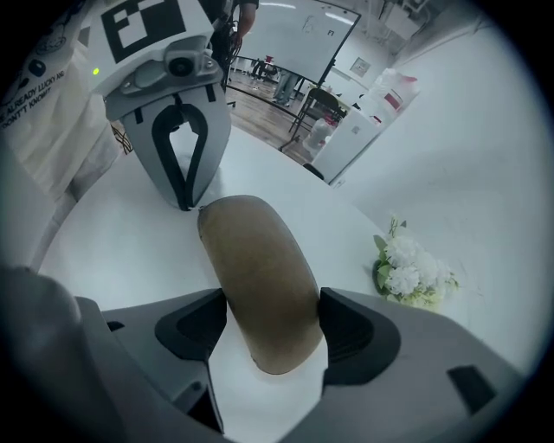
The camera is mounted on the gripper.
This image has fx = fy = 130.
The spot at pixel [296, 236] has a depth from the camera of 17.9 centimeters.
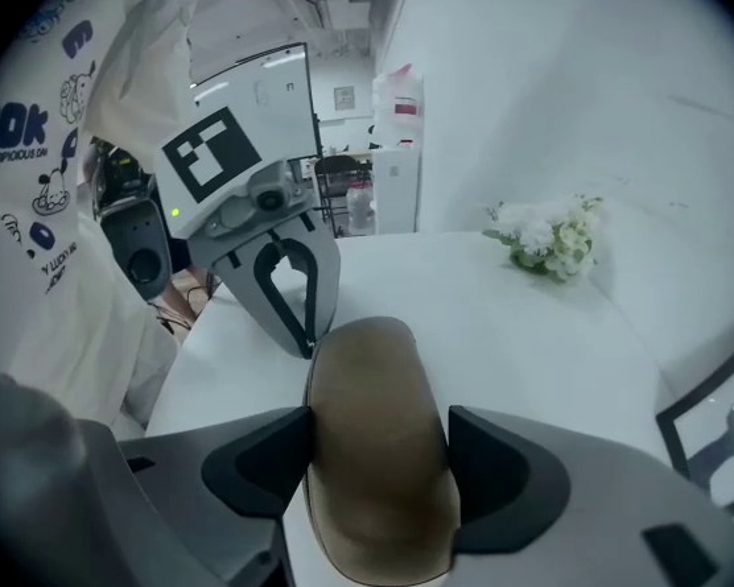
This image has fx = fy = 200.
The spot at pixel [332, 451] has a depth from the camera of 7.2 centimeters.
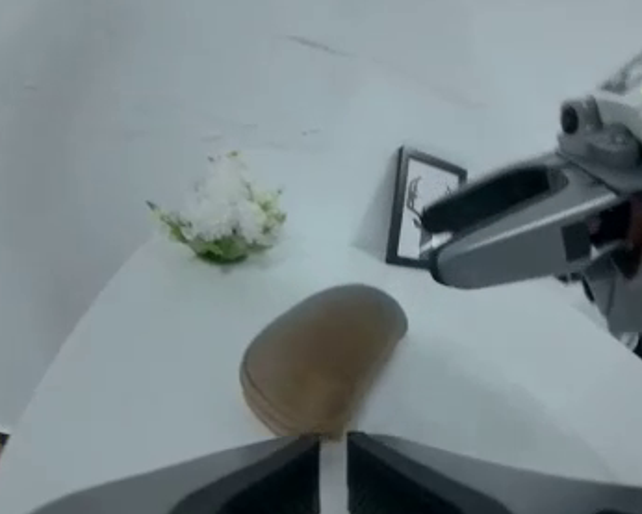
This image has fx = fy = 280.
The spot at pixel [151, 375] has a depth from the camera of 17.1 centimeters.
